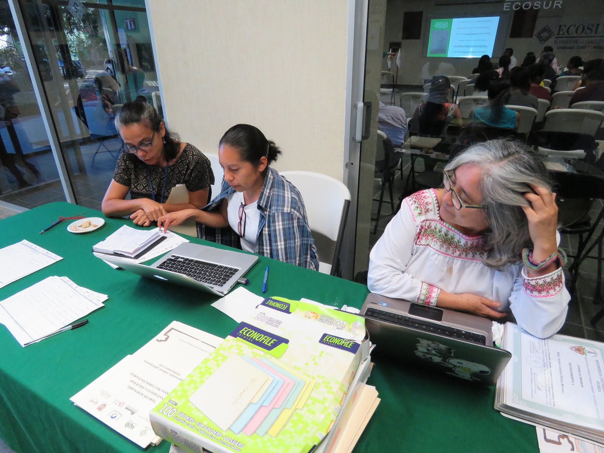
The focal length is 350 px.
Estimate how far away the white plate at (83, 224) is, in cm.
170.6
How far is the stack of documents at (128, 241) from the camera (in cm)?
156.0
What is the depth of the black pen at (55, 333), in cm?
108.1
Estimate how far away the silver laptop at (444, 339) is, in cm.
81.2
